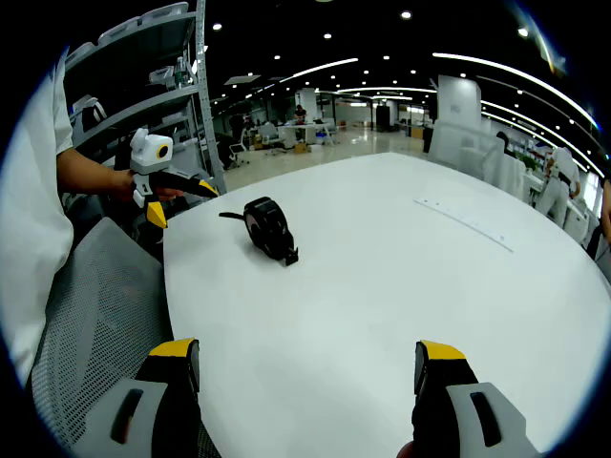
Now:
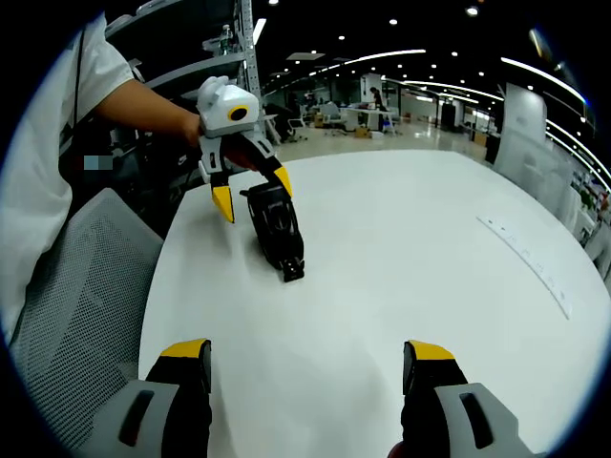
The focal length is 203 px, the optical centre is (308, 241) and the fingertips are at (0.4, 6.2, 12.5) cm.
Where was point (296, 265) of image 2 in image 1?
[292, 252]
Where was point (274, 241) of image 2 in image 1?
[273, 238]
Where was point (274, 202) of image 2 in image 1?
[270, 209]
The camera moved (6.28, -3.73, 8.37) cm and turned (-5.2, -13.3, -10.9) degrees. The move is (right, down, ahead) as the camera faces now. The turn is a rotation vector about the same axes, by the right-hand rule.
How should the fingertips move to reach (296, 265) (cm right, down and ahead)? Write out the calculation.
Same point in image 1: (292, 252)
Lens distortion: small
With the camera's turn undone = (292, 252) rotated by (5.2, 13.3, 10.9) degrees = (339, 235)
Disparity in x = 339 - 296 = 43 px
Pixels from centre = 339 - 308 = 31 px
Depth = (focal length * move right - pixels from centre * move ahead) / disparity = (203 * 6.28 - 31 * 8.37) / 43 = (1274.84 - 259.47) / 43 = 1015.37 / 43 = 23.6 cm
Right of the camera = (x - centre x) * depth / focal length = (296 - 308) * 23.6 / 203 = -1.4 cm
Down from the camera = (y - centre y) * depth / focal length = (265 - 241) * 23.6 / 203 = 2.8 cm
Offset = (right, down, depth) - fingertips = (-1.4, 2.8, 23.6) - (0.4, 6.2, 12.5) = (-1.8, -3.4, 11.1) cm
Would closing now pinch that exact spot? no
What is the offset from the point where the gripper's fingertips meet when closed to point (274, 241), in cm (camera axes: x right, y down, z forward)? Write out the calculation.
Same point in image 1: (273, 238)
Lens distortion: small
With the camera's turn undone = (273, 238) rotated by (5.2, 13.3, 10.9) degrees = (323, 218)
Disparity in x = 323 - 274 = 49 px
Pixels from centre = 323 - 308 = 15 px
Depth = (focal length * move right - pixels from centre * move ahead) / disparity = (203 * 6.28 - 15 * 8.37) / 49 = (1274.84 - 125.55) / 49 = 1149.29 / 49 = 23.5 cm
Right of the camera = (x - centre x) * depth / focal length = (274 - 308) * 23.5 / 203 = -3.9 cm
Down from the camera = (y - centre y) * depth / focal length = (241 - 241) * 23.5 / 203 = 0.0 cm
Offset = (right, down, depth) - fingertips = (-3.9, 0.0, 23.5) - (0.4, 6.2, 12.5) = (-4.3, -6.2, 11.0) cm
Would closing now pinch that exact spot? no
